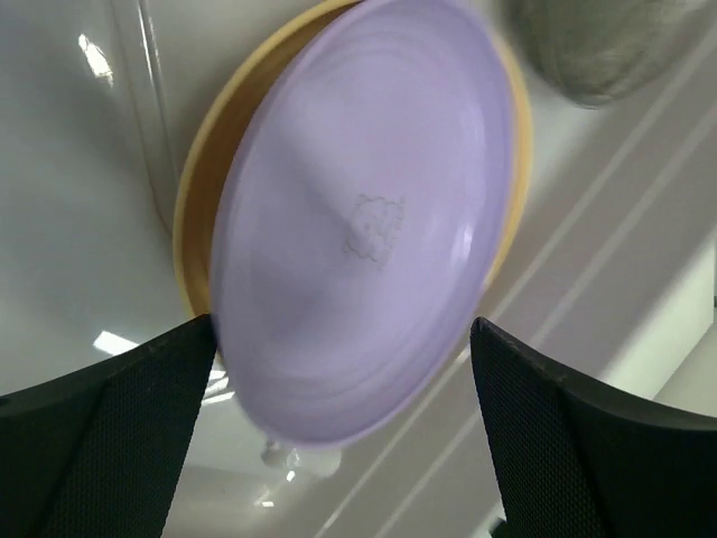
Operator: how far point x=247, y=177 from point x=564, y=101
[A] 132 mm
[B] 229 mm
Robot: B
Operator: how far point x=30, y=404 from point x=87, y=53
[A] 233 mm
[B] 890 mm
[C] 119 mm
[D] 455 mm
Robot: C
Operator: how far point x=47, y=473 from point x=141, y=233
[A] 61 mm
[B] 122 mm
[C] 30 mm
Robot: B
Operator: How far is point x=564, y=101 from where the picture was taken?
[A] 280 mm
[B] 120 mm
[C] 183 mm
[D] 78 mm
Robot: A
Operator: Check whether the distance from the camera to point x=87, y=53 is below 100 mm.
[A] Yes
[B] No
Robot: B
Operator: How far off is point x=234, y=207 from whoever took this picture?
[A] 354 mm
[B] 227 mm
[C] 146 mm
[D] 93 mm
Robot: C
